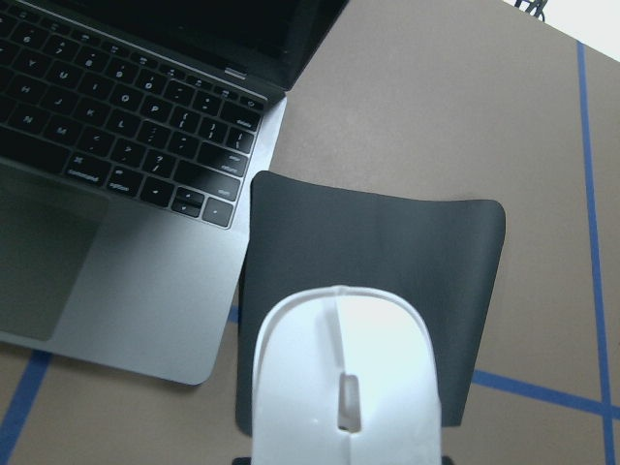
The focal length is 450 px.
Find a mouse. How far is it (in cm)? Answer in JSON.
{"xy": [345, 394], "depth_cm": 13.3}
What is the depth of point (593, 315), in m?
0.38
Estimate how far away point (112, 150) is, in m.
0.27
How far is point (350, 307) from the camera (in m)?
0.14
